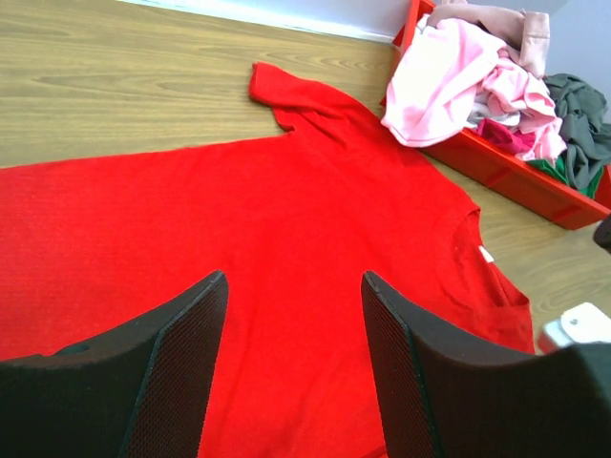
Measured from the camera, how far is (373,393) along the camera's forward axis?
380 millimetres

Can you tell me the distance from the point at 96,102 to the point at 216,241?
206 mm

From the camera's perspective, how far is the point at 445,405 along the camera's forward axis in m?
0.060

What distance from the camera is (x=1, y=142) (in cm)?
35.0

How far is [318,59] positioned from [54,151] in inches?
15.60

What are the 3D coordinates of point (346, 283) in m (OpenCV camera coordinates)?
(0.043, 0.057, 0.424)

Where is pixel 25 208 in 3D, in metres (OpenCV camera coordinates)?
(-0.253, -0.023, 0.331)

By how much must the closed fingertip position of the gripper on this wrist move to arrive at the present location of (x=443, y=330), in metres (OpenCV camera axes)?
(0.038, 0.004, -0.061)

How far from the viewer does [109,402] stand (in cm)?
6.4

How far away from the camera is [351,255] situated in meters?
0.444

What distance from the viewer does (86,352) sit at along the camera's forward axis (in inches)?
2.84

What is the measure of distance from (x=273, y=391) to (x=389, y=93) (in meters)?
0.389

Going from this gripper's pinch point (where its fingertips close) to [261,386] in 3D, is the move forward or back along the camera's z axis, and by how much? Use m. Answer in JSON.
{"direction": "forward", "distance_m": 0.192}

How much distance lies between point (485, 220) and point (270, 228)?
35.3 centimetres

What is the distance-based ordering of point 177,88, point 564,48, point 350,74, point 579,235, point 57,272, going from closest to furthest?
point 57,272 < point 177,88 < point 350,74 < point 579,235 < point 564,48

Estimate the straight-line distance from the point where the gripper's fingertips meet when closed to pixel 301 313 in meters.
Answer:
0.247

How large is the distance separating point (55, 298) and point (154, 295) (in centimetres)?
7.7

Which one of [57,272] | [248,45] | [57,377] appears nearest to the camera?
[57,377]

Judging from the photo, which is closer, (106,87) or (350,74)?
(106,87)

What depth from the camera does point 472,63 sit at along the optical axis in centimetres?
47.0

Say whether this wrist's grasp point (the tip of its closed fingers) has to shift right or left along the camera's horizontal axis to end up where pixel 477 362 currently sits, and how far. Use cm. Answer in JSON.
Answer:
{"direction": "right", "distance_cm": 3.5}

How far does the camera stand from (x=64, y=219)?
13.36 inches

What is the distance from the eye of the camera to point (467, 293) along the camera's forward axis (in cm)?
48.9

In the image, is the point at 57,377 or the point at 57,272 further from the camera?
the point at 57,272

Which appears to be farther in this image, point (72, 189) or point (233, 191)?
point (233, 191)

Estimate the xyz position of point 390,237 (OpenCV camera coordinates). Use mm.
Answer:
(106, 4, 479)

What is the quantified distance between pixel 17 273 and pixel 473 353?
1.185 ft
